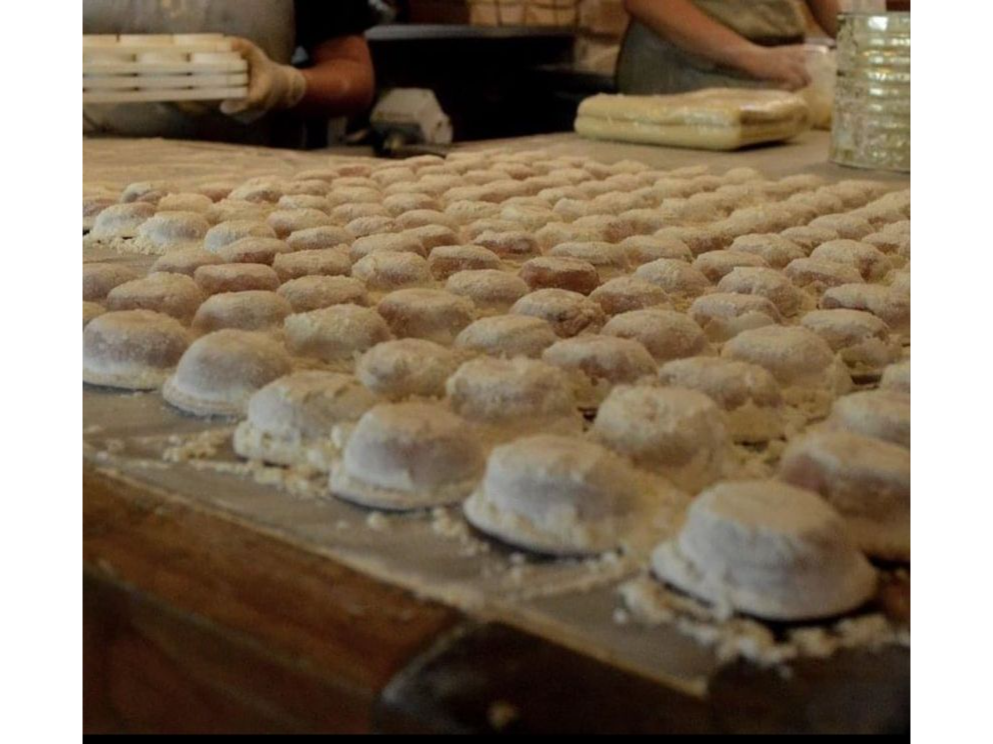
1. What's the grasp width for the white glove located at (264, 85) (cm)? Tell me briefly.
Best guess: 10 cm.
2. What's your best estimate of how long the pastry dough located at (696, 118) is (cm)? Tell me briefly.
Roughly 35 cm at its longest.
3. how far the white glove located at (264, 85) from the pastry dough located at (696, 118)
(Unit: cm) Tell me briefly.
Estimated: 64 cm.
